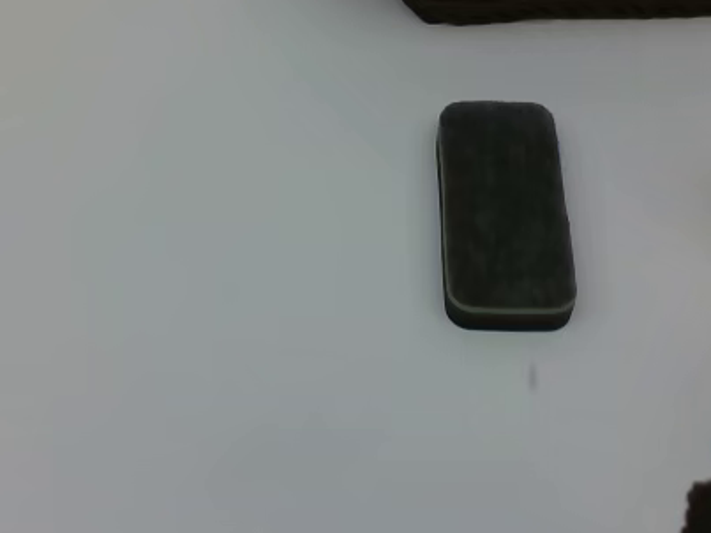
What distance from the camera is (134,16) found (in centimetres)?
52.6

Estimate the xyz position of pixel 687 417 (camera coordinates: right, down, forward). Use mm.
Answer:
(123, 56, 410)

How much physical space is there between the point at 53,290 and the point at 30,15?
6.56 inches

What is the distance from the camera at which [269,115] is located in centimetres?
49.2

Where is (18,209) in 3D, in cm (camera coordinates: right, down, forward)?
(-14.6, -2.5, 45.7)

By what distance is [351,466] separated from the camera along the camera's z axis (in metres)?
0.40

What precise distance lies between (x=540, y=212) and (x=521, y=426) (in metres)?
0.09

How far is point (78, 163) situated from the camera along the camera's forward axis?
473 millimetres

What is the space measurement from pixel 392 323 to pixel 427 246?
41mm

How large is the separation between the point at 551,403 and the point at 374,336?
0.236 ft

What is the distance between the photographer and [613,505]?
390 mm

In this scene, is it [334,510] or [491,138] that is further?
[491,138]

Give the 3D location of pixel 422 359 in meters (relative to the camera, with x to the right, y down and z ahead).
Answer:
(0.026, 0.036, 0.421)

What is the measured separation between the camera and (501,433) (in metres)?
0.40

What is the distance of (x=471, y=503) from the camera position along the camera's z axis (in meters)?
0.39

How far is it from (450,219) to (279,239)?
7.2 cm

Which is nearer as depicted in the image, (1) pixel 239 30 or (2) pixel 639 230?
(2) pixel 639 230

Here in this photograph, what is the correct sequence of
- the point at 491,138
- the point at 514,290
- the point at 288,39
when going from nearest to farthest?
the point at 514,290 < the point at 491,138 < the point at 288,39

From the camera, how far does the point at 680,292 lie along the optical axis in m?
0.44

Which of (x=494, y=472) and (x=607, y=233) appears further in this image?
(x=607, y=233)

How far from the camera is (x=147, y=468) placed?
392 millimetres

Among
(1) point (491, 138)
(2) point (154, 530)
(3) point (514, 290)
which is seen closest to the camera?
(2) point (154, 530)

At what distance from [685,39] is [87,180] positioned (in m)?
0.29
